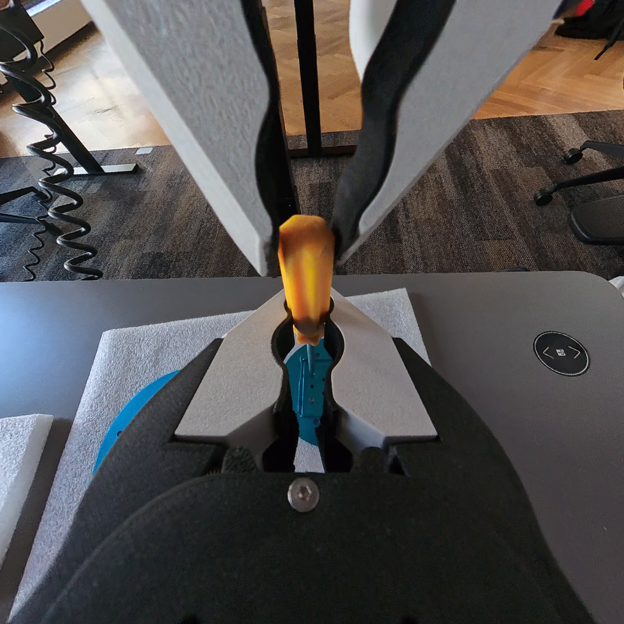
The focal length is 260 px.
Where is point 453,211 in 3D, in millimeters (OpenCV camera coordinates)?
(674, -480, 1250)

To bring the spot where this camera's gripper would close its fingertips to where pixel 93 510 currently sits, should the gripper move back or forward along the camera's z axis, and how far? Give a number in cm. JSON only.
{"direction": "back", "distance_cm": 10.1}

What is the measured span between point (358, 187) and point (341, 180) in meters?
0.010

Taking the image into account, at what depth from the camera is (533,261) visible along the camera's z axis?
42.21 inches

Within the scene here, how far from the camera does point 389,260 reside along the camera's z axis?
114.3 cm

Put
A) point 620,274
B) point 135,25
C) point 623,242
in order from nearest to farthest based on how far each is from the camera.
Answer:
point 135,25 < point 623,242 < point 620,274

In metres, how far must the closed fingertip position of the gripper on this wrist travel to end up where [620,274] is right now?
0.571

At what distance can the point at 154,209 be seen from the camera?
1.465 meters

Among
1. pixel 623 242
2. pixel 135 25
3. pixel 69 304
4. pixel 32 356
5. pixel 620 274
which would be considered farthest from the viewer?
pixel 620 274

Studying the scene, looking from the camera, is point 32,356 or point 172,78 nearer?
point 172,78

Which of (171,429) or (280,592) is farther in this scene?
(171,429)

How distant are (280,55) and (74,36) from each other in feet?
10.071

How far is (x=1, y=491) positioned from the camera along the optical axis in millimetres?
176

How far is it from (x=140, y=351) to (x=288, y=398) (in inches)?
8.13

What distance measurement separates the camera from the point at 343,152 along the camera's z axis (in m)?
1.524

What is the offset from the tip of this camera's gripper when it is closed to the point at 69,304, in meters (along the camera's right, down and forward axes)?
(-0.249, 0.006, 0.117)

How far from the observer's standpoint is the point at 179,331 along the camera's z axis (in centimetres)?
23.6

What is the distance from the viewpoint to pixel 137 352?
22.9 centimetres

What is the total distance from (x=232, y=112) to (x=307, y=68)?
5.108ft

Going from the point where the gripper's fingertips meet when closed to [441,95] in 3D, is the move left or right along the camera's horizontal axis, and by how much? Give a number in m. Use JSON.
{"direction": "right", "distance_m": 0.024}

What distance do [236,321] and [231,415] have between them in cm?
17.4

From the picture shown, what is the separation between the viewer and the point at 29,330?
25.9cm

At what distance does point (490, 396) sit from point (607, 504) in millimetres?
75

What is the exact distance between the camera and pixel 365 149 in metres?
0.061

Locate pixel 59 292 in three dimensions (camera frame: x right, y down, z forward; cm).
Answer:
(-26.9, -2.1, 28.0)

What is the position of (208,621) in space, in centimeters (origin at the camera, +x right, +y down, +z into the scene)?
(-1.5, 4.4, 3.7)
